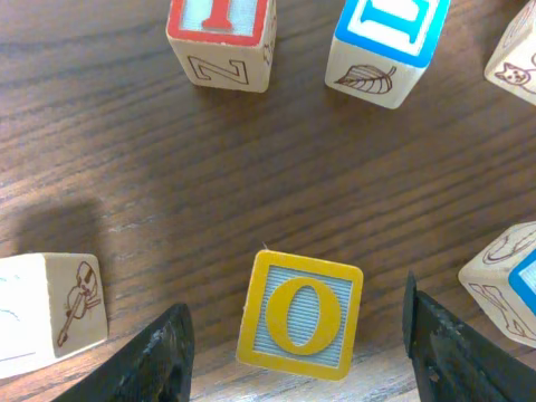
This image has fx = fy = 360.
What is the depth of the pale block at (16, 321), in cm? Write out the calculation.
Actual size ~ 2.9 cm
Opposite edges: (3, 259), (27, 371)
Size in pixels = sqrt((27 - 3)**2 + (371 - 259)**2) = 115 px
Distance = focal length * actual size / size in pixels = 360 * 2.9 / 115 = 9.1 cm
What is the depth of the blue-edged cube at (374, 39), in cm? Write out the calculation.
Actual size ~ 2.9 cm
Opposite edges: (338, 27), (431, 58)
Size in pixels = sqrt((431 - 338)**2 + (58 - 27)**2) = 98 px
Distance = focal length * actual size / size in pixels = 360 * 2.9 / 98 = 10.7 cm
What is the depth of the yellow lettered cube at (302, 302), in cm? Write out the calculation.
Actual size ~ 2.9 cm
Opposite edges: (290, 371), (311, 258)
Size in pixels = sqrt((311 - 290)**2 + (371 - 258)**2) = 115 px
Distance = focal length * actual size / size in pixels = 360 * 2.9 / 115 = 9.1 cm
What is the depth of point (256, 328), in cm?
9.3
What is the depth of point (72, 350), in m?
0.100
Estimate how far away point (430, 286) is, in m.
0.125
